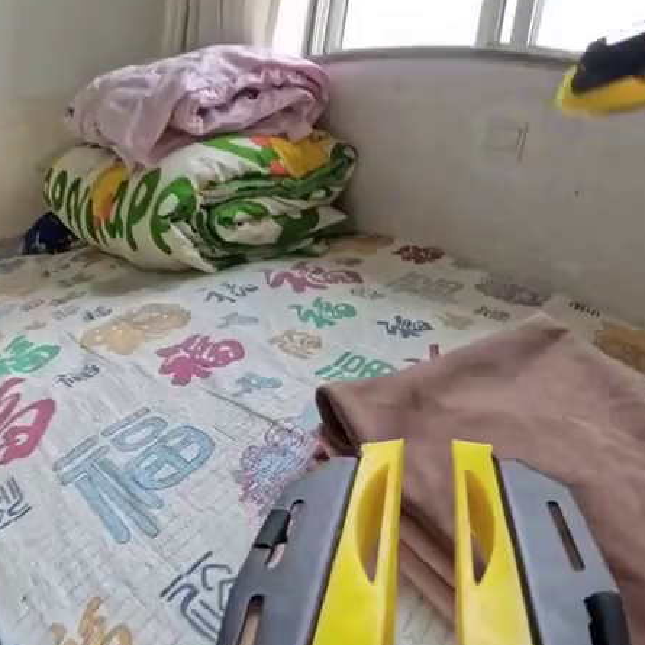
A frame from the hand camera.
<question>distance camera the surface at <548, 174>
Options: 710 cm | 369 cm | 99 cm | 191 cm</question>
<answer>99 cm</answer>
<question>How much is the distance from the surface at <257, 413> to the surface at <477, 167>?
Options: 63 cm | 152 cm | 98 cm</question>
<answer>98 cm</answer>
<question>If you measured straight from the surface at <534, 403> to the surface at <632, 512> with a ruler, what would you get?
Options: 11 cm | 17 cm</question>
<answer>17 cm</answer>
<question>How far away from the viewer does the surface at <234, 212> sit?
Options: 58 cm | 112 cm</question>
<answer>112 cm</answer>
<question>Depth of the surface at <477, 167> from the viewer?
Options: 74 cm | 49 cm | 113 cm | 32 cm</question>
<answer>113 cm</answer>
<question>How much distance separates the camera from the surface at <257, 413>?
Options: 54 cm | 26 cm | 226 cm | 110 cm</question>
<answer>54 cm</answer>
<question>Looking at this photo, what's the depth of the surface at <534, 403>?
Options: 6 cm | 40 cm | 11 cm | 21 cm</question>
<answer>40 cm</answer>
